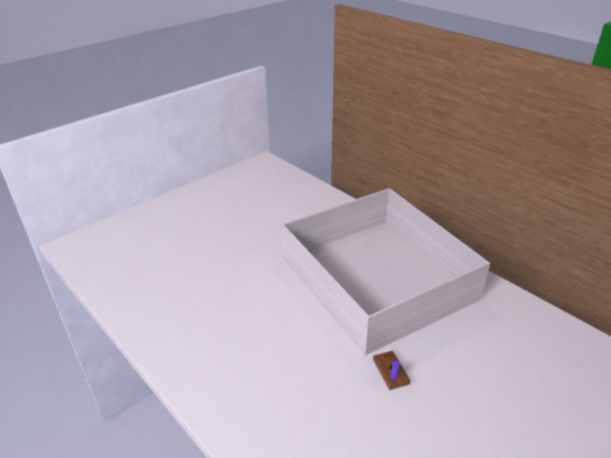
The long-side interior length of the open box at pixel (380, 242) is 0.319 metres.
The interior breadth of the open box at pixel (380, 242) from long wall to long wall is 0.286 metres.
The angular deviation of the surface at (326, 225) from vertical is 0 deg.
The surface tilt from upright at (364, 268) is 90 deg.
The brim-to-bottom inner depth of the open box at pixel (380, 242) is 0.097 metres.
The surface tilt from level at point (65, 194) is 90 deg.
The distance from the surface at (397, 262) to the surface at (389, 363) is 0.297 metres.
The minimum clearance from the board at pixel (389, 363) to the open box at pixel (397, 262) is 0.014 metres.
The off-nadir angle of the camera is 54 deg.
